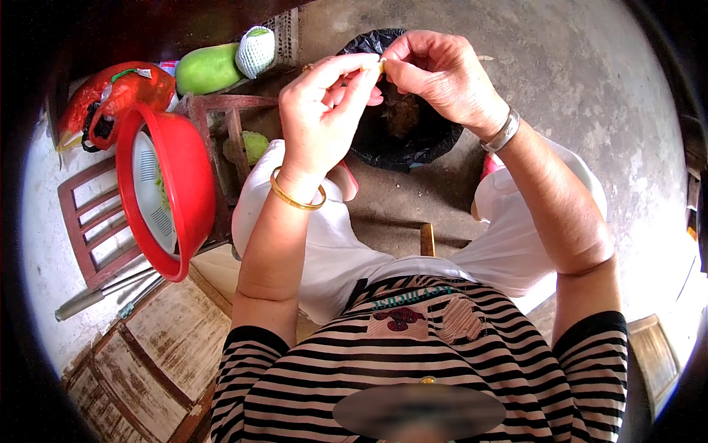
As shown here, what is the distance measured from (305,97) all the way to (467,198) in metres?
0.644

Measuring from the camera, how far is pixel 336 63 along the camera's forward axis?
13.9 cm

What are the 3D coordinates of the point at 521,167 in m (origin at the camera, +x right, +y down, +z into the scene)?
(0.141, -0.053, 0.172)

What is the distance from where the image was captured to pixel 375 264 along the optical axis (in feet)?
1.457

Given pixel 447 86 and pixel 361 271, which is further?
pixel 361 271

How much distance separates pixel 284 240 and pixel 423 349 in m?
0.177

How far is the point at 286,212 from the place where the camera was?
21.3 centimetres

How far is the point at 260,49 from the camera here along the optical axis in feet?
1.411

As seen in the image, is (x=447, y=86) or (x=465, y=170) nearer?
(x=447, y=86)

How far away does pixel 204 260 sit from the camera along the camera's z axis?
1.237m

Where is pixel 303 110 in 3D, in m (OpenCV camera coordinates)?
(-0.048, -0.084, 0.147)

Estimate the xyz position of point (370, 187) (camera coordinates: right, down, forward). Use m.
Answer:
(0.004, -0.125, 0.748)

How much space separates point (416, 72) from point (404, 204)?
60.7 centimetres

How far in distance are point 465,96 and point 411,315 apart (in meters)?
0.227

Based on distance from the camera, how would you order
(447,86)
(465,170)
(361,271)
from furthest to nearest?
(465,170) → (361,271) → (447,86)

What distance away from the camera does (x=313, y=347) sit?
20.2 cm

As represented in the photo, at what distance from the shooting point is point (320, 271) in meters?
0.360

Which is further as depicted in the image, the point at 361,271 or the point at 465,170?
the point at 465,170

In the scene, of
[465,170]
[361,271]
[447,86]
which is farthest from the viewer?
[465,170]

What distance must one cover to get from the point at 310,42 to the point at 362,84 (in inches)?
26.41

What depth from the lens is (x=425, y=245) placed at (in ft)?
2.129

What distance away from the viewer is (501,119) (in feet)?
0.502

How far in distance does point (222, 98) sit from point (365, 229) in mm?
643
